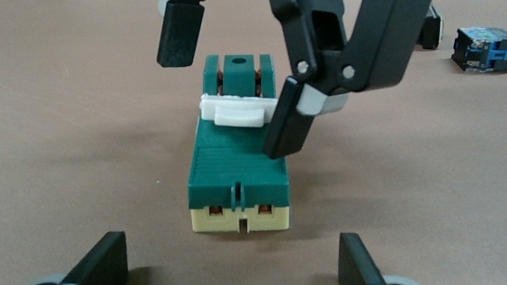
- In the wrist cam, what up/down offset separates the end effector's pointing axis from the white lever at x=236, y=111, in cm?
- 6.5 cm up
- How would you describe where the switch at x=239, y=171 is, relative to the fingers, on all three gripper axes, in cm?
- 0.3 cm to the right; 4.0 cm up; 0.4 cm back
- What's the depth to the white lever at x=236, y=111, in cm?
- 17.1 cm
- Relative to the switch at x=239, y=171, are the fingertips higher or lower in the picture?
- lower
